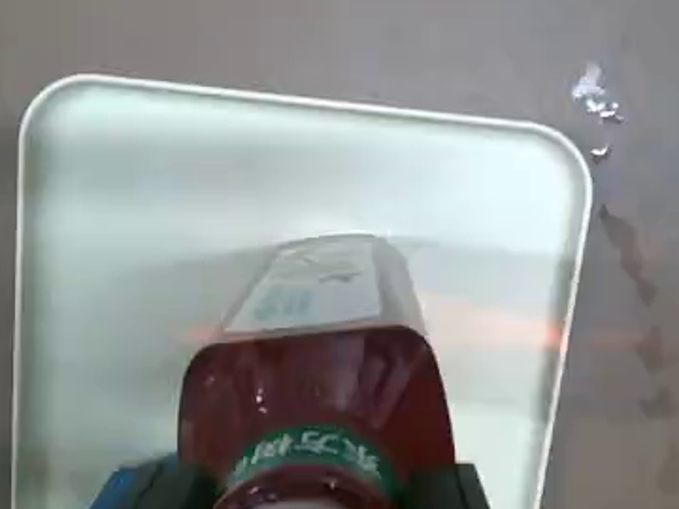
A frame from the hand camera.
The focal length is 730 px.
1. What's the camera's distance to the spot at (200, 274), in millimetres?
Close to 356 mm.
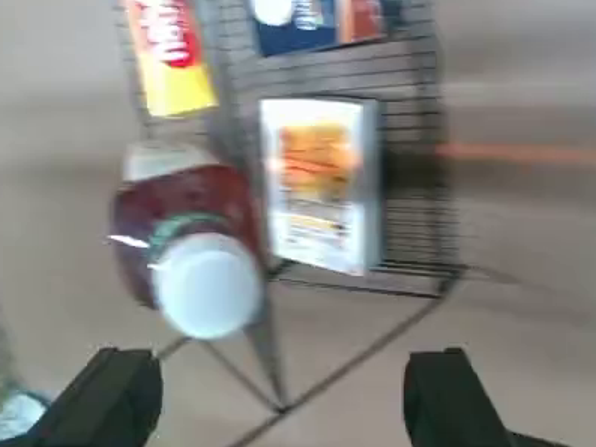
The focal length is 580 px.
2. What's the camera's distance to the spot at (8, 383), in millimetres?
Close to 1181 mm.
